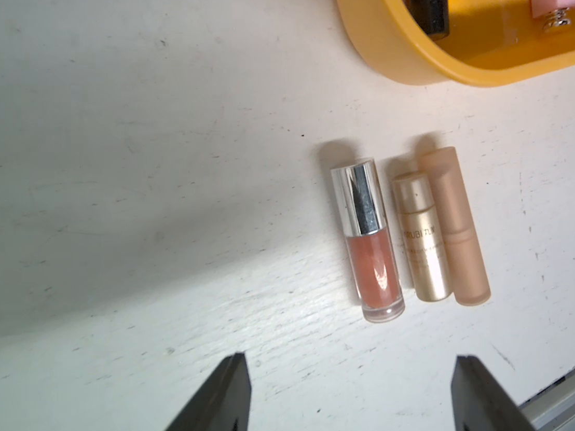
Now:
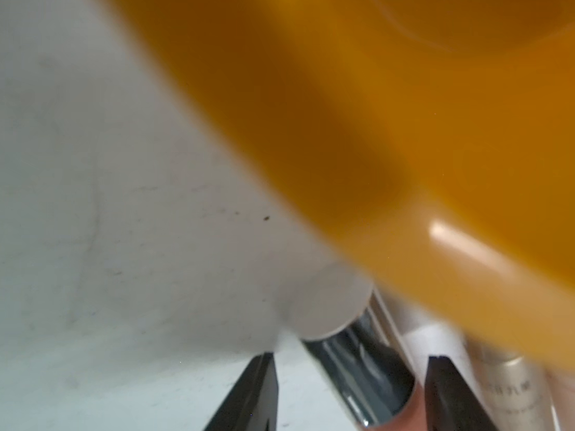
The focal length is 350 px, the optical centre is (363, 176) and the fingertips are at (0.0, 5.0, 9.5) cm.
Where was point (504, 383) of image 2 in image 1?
[417, 228]
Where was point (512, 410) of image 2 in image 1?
[422, 249]
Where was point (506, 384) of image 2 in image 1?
[418, 229]
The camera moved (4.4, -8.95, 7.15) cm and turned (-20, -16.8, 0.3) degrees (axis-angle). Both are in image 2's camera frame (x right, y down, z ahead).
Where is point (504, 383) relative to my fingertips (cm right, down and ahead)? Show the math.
Match in image 1: (417, 228)
Lens distortion: small
Corrected for the turn = (417, 228) rotated by (20, 16.8, -0.3) degrees = (533, 102)
Shift in y = 102 - 383 = -281 px
Pixels from centre = 102 - 176 = -74 px
Depth = (focal length * move down - pixels from centre * move ahead) / shift = (350 * (-8.95) - (-74) * 7.15) / (-281) = (-3132.5 - (-529.1)) / (-281) = -2603.4 / (-281) = 9.3 cm
Right of the camera ≈ 3.7 cm
Down from the camera ≈ 5.1 cm
Offset = (right, down, depth) - fingertips = (3.7, 5.1, 9.3) - (0.0, 5.0, 9.5) = (3.7, 0.1, -0.2) cm
Between the fingers? maybe
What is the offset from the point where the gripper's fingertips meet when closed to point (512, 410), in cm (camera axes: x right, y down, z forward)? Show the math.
Match in image 1: (422, 249)
Lens distortion: small
Corrected for the turn = (422, 249) rotated by (20, 16.8, -0.3) degrees = (536, 125)
Shift in y = 125 - 410 = -285 px
Pixels from centre = 125 - 176 = -51 px
Depth = (focal length * move down - pixels from centre * move ahead) / shift = (350 * (-8.95) - (-51) * 7.15) / (-285) = (-3132.5 - (-364.65)) / (-285) = -2767.85 / (-285) = 9.7 cm
Right of the camera ≈ 4.1 cm
Down from the camera ≈ 6.1 cm
Offset = (right, down, depth) - fingertips = (4.1, 6.1, 9.7) - (0.0, 5.0, 9.5) = (4.1, 1.1, 0.2) cm
Between the fingers? maybe
